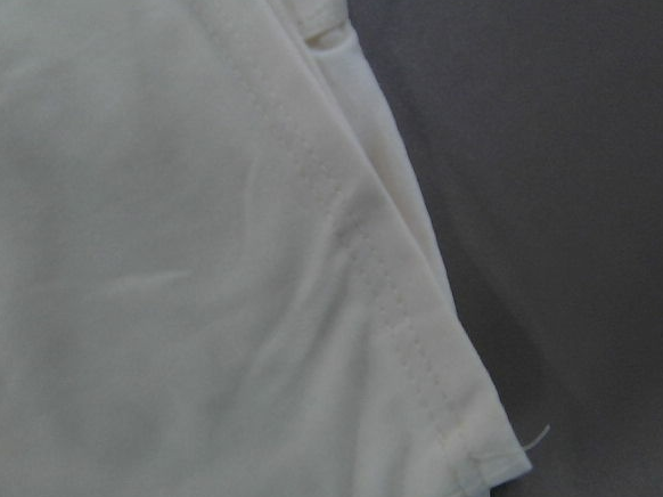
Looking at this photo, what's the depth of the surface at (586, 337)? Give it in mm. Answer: 151 millimeters
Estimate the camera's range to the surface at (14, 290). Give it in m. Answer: 0.144 meters
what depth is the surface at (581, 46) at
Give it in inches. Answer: 6.1 inches
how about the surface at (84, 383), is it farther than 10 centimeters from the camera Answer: yep
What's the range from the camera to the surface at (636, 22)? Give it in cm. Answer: 15.6 centimeters
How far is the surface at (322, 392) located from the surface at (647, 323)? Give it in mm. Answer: 97 millimeters
